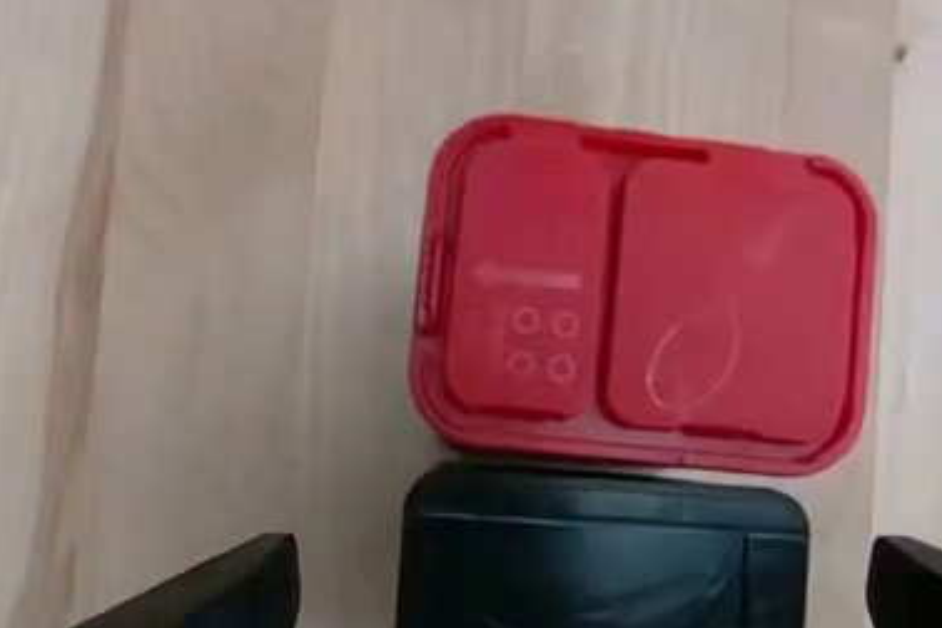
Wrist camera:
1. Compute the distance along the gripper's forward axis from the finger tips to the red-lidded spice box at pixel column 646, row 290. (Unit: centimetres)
1.6cm
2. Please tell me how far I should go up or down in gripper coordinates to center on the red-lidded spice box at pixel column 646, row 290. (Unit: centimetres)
up: 3.4cm
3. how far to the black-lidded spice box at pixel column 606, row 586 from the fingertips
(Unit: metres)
0.004m
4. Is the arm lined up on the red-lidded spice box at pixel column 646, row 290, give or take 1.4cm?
nope
